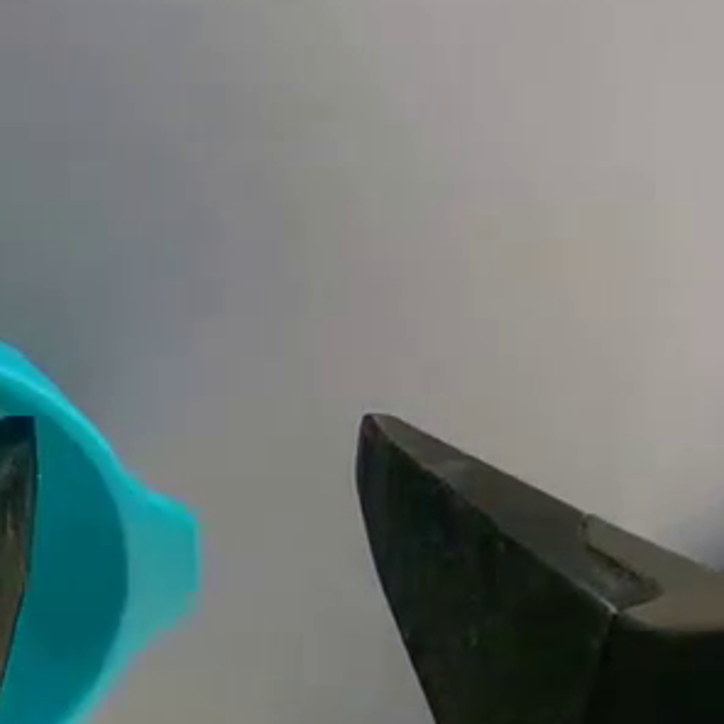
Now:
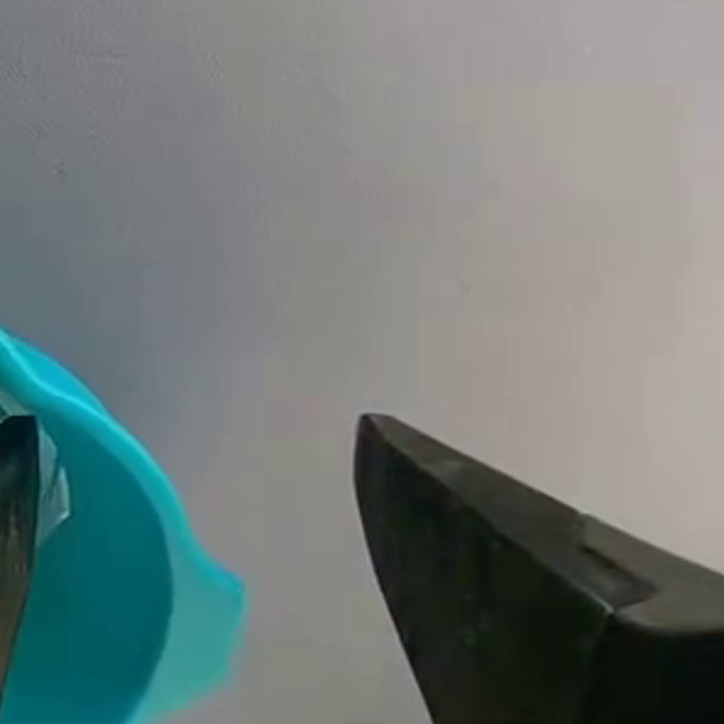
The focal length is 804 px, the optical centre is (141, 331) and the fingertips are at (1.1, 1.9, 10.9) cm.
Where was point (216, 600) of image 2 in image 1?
[170, 534]
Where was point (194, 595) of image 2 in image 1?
[148, 536]
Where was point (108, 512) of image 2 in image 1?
[59, 479]
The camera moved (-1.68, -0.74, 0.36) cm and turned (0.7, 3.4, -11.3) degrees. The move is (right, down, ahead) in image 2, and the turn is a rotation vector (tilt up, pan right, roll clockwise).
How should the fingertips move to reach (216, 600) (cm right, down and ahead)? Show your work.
Match in image 1: (170, 534)
Lens distortion: small
With the camera's turn undone = (170, 534) rotated by (-0.7, -3.4, 11.3) degrees = (81, 542)
Shift in x = 81 - 216 = -135 px
Pixels from centre = 81 - 141 = -60 px
Depth = (focal length * move right - pixels from centre * move ahead) / shift = (804 * (-1.68) - (-60) * 0.36) / (-135) = (-1350.72 - (-21.6)) / (-135) = -1329.12 / (-135) = 9.8 cm
Right of the camera = (x - centre x) * depth / focal length = (216 - 141) * 9.8 / 804 = 0.9 cm
Down from the camera = (y - centre y) * depth / focal length = (600 - 331) * 9.8 / 804 = 3.3 cm
From the fingertips = (right, down, depth) - fingertips = (0.9, 3.3, 9.8) - (1.1, 1.9, 10.9) = (-0.2, 1.4, -1.1) cm
Would closing now pinch that exact spot? yes
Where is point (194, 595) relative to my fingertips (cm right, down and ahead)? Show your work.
Match in image 1: (148, 536)
Lens distortion: small
With the camera's turn undone = (148, 536) rotated by (-0.7, -3.4, 11.3) degrees = (59, 540)
Shift in x = 59 - 194 = -135 px
Pixels from centre = 59 - 141 = -82 px
Depth = (focal length * move right - pixels from centre * move ahead) / shift = (804 * (-1.68) - (-82) * 0.36) / (-135) = (-1350.72 - (-29.52)) / (-135) = -1321.2 / (-135) = 9.8 cm
Right of the camera = (x - centre x) * depth / focal length = (194 - 141) * 9.8 / 804 = 0.6 cm
Down from the camera = (y - centre y) * depth / focal length = (595 - 331) * 9.8 / 804 = 3.2 cm
From the fingertips = (right, down, depth) - fingertips = (0.6, 3.2, 9.8) - (1.1, 1.9, 10.9) = (-0.5, 1.3, -1.1) cm
Would closing now pinch that exact spot? yes
